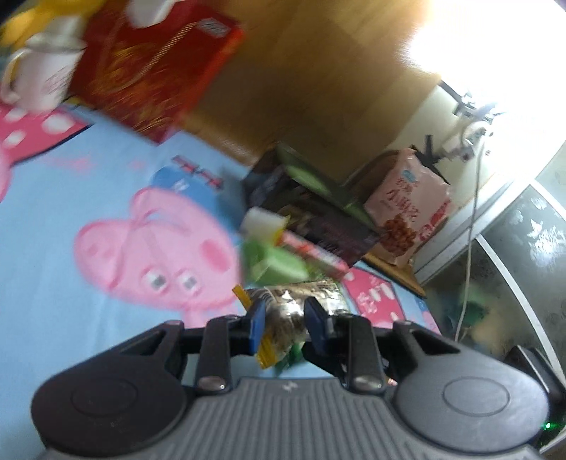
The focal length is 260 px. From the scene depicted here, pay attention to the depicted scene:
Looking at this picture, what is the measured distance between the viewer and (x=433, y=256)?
76.8 centimetres

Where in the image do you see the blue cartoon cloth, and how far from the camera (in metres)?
[64,247], 0.135 metres

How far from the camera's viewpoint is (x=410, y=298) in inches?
21.94

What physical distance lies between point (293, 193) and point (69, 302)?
25.8 centimetres

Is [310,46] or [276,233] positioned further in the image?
[310,46]

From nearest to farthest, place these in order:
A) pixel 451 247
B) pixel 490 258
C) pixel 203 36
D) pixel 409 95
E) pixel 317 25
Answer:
pixel 203 36 → pixel 317 25 → pixel 409 95 → pixel 490 258 → pixel 451 247

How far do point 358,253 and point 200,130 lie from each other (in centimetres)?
34.4

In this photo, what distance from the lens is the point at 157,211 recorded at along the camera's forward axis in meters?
0.23

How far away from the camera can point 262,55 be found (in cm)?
35.4

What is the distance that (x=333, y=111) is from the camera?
1.442 ft

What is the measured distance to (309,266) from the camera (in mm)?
324

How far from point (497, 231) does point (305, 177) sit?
683mm

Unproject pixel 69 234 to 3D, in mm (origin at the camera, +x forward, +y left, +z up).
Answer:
(144, 163, 7)

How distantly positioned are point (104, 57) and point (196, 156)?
0.698 feet

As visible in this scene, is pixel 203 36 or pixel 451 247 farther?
pixel 451 247

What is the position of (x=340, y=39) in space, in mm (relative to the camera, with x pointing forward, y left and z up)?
(346, -87, 349)

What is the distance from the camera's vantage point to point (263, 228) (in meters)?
0.29

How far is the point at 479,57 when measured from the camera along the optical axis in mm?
371
